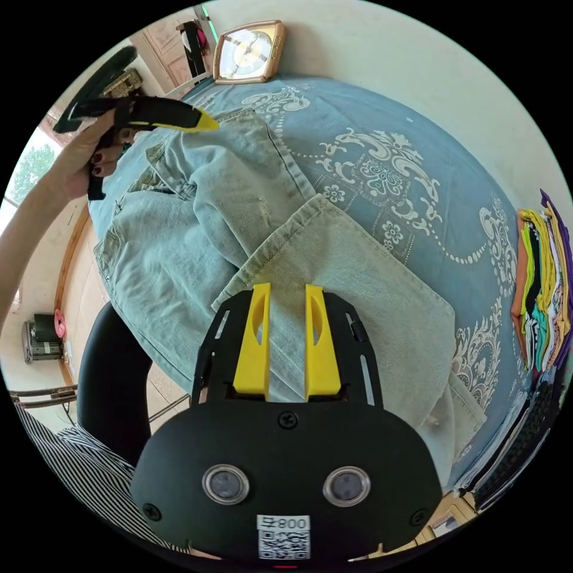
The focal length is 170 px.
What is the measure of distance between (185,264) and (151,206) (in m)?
0.166

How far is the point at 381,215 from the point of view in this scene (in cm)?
22.0

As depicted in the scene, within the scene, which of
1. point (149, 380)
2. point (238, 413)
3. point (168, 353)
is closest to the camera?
point (238, 413)

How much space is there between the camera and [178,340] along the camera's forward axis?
8.14 inches

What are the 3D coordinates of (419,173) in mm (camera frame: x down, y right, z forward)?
(-236, 265, 225)

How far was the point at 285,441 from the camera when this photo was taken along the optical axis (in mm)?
39

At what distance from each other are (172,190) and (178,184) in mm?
15

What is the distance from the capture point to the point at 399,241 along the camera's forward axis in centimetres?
21.2

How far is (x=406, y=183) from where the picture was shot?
0.225 metres

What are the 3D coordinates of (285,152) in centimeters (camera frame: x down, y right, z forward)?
(-23.8, -0.7, 23.1)

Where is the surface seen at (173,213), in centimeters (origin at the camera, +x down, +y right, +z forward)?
(-13.1, -19.6, 22.7)

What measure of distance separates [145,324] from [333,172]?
0.399 m

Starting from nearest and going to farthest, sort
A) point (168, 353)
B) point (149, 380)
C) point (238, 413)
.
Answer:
1. point (238, 413)
2. point (168, 353)
3. point (149, 380)

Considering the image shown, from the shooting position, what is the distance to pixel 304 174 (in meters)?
0.236

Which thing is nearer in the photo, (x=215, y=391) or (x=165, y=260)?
(x=215, y=391)

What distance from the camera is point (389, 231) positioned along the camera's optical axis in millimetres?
215

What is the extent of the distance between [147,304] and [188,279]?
9.6 centimetres

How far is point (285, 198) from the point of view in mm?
215

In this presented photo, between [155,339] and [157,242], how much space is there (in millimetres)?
161

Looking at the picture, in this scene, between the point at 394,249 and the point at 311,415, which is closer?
the point at 311,415

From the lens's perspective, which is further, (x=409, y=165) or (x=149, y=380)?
(x=149, y=380)

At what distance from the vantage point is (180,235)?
0.737ft

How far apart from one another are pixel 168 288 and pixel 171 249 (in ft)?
0.204
